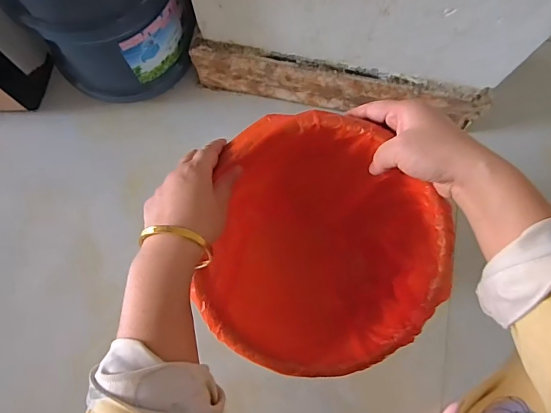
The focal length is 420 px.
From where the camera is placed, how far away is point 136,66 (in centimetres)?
62.3

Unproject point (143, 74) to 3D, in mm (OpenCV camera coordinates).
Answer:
(-205, -206, 647)

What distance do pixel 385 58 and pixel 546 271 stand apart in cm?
40.9

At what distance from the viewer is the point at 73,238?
0.70m

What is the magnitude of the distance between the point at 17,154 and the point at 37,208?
101 millimetres

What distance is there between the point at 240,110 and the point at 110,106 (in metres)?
0.23

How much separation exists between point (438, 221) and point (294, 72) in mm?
370

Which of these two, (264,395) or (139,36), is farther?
(264,395)

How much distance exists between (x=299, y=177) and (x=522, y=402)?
34.1cm

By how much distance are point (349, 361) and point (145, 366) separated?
19.5cm

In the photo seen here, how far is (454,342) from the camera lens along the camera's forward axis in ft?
2.10

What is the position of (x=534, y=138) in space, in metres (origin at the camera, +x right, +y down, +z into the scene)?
(0.520, -0.136, 0.837)

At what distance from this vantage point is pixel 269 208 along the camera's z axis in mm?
550

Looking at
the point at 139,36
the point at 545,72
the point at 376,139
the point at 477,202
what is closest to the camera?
the point at 477,202

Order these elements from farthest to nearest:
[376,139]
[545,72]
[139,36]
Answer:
1. [545,72]
2. [139,36]
3. [376,139]

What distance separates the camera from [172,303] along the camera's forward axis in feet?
1.03

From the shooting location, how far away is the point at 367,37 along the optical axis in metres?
0.57

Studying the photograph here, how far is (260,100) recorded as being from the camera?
0.74 m

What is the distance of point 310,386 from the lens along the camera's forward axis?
66.1 cm

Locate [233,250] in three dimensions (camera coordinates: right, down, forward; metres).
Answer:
(-0.047, 0.049, 0.457)

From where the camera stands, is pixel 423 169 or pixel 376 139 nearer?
pixel 423 169

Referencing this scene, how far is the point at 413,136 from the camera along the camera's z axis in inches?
13.44

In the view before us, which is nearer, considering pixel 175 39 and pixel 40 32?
pixel 40 32
